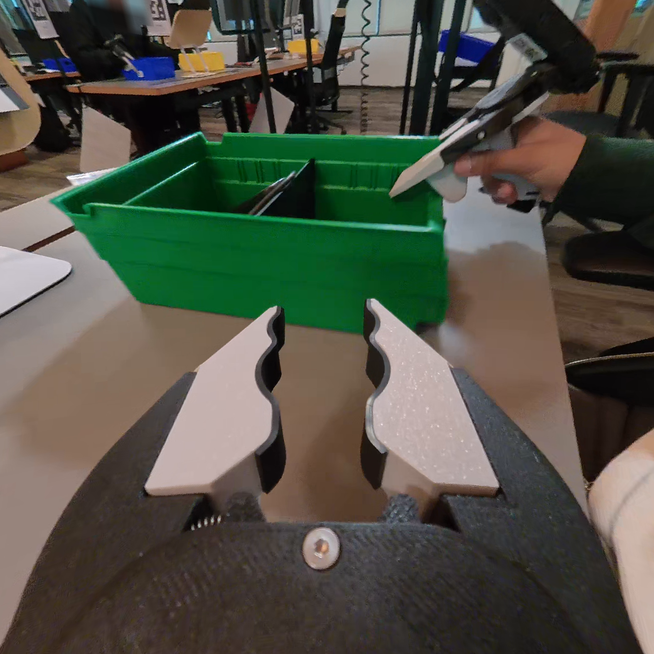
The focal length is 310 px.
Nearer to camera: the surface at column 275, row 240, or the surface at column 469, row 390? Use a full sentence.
The surface at column 275, row 240 and the surface at column 469, row 390 differ in depth, and the closer of them is the surface at column 469, row 390.
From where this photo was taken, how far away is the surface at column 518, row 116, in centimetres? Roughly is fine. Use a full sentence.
From the viewpoint of this photo, the surface at column 518, row 116 is 28 cm away.
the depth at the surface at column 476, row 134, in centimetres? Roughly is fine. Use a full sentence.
The depth at the surface at column 476, row 134 is 28 cm.
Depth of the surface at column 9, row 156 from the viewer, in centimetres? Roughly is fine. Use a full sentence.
Measured from the camera, the surface at column 9, row 156 is 315 cm away.
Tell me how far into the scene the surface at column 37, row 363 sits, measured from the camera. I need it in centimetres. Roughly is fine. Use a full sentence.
Seen from the camera, the surface at column 37, row 363 lies at a depth of 25 cm.
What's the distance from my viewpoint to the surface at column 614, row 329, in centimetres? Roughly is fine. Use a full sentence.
As far as I can tell, the surface at column 614, row 329 is 126 cm from the camera.
